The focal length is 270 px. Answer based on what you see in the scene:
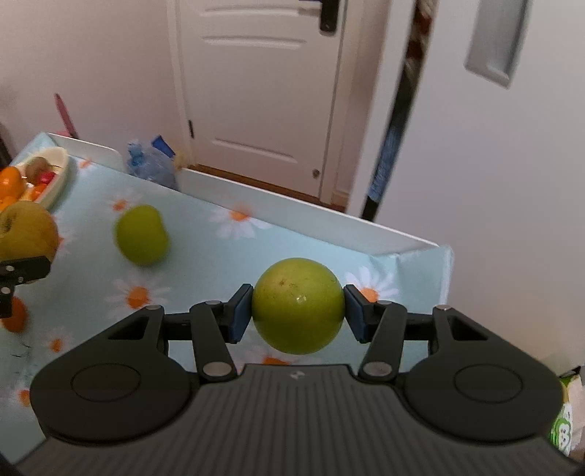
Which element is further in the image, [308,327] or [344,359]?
[344,359]

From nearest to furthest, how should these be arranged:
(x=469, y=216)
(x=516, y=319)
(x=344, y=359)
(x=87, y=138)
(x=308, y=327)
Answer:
(x=308, y=327) < (x=344, y=359) < (x=469, y=216) < (x=516, y=319) < (x=87, y=138)

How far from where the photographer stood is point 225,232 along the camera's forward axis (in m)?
0.257

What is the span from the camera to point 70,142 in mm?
317

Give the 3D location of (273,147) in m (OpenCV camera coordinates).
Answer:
(-0.108, -0.372, 1.276)

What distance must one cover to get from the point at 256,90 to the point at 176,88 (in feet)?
1.557

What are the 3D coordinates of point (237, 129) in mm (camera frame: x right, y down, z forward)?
(-291, -471, 1268)

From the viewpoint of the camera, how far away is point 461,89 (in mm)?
179

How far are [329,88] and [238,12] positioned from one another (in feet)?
1.654

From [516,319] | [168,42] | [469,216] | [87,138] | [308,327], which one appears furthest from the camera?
[168,42]

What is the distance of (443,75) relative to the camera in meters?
0.178

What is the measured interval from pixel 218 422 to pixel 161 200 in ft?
0.933

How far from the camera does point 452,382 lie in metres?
0.046

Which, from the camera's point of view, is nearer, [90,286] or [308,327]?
[308,327]

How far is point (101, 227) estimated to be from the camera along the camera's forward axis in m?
0.251

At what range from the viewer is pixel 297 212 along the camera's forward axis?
24.6cm

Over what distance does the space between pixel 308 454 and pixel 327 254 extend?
215mm

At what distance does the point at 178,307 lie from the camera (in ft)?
0.666

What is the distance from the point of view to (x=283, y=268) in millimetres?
122

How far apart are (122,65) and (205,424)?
126.4 centimetres

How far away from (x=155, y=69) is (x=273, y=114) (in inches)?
24.61

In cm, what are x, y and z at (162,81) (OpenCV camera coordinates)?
(-65.2, -70.2, 108.6)
